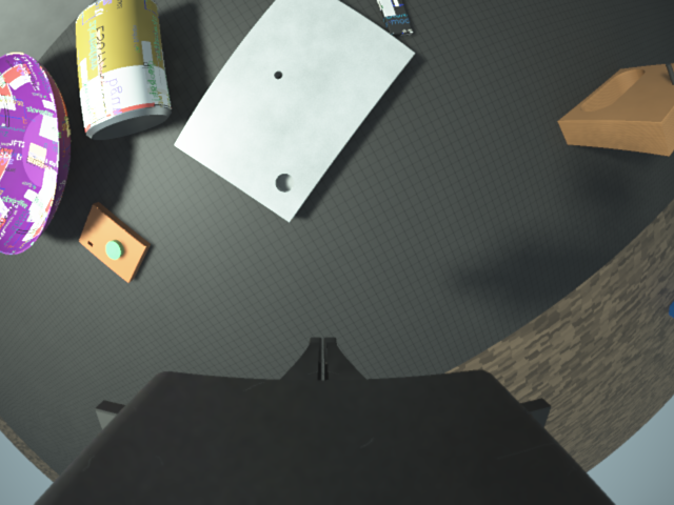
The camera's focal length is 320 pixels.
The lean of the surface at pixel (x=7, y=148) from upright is 48 degrees.
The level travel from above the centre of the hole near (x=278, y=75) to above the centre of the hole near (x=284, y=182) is 3.4 inches.
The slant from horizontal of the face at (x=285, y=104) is 0 degrees.
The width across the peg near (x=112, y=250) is 0.7 inches.
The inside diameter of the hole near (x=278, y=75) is 0.3 inches.
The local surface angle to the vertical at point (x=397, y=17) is 90 degrees.
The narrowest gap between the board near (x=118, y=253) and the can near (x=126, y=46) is 2.9 inches.
